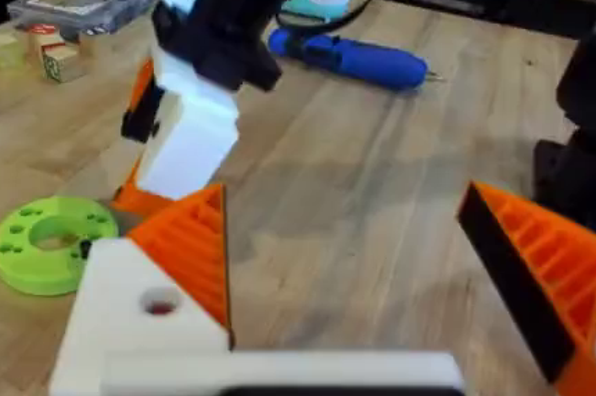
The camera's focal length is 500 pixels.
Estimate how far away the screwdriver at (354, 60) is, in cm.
59.7
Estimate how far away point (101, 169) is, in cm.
46.4
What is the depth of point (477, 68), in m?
0.70
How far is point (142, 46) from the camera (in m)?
0.69
